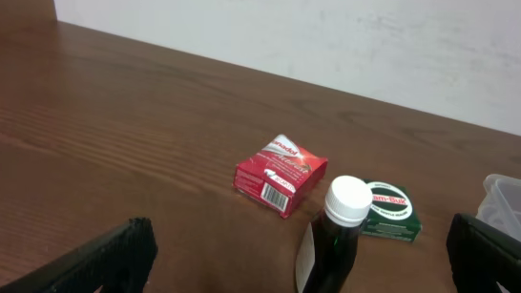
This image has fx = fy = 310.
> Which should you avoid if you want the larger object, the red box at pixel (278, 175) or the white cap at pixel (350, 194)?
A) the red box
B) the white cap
B) the white cap
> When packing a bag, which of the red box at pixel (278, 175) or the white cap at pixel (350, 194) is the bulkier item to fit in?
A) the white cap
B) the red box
B) the red box
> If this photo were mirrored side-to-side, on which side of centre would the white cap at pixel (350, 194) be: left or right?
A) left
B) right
A) left
